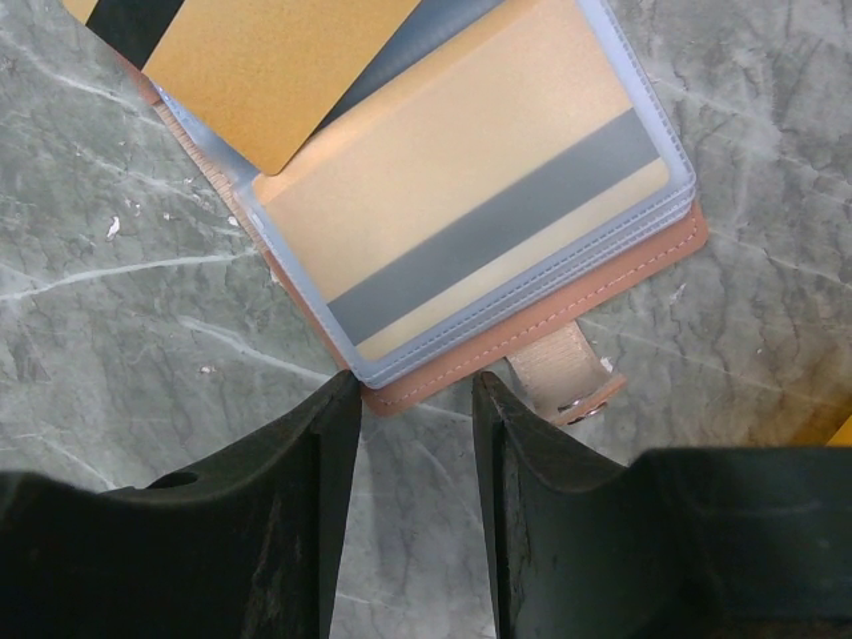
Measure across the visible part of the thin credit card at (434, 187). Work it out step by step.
Real size ≈ 8.4 cm
Opposite edges: (305, 269), (616, 75)
Size in the image = √((616 − 305)² + (269 − 75)²) = 367 px
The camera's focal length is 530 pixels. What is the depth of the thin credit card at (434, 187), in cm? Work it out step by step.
Depth = focal length × real size / size in the image = 530 × 8.4 / 367 = 12.1 cm
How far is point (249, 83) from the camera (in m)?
0.11
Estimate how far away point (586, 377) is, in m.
0.15
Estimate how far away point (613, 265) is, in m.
0.14
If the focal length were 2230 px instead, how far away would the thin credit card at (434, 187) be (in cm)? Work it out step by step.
Depth = focal length × real size / size in the image = 2230 × 8.4 / 367 = 51.0 cm
